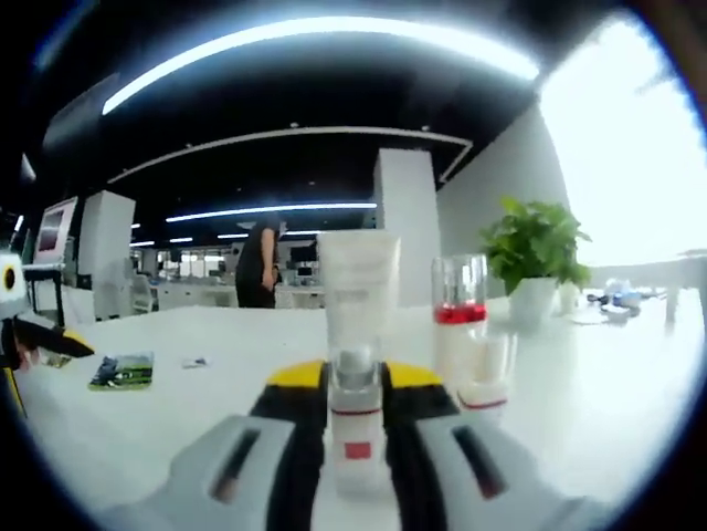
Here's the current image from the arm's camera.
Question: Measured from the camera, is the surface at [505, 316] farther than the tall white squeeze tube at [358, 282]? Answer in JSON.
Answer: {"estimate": true}

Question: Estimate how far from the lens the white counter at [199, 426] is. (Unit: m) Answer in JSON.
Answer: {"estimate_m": 0.16}

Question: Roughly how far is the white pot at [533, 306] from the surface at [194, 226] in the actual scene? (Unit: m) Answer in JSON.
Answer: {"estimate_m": 5.84}

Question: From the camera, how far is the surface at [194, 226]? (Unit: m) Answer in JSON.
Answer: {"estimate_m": 4.47}

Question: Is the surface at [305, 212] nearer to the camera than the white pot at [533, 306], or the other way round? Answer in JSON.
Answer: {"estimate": "white pot at [533, 306]"}

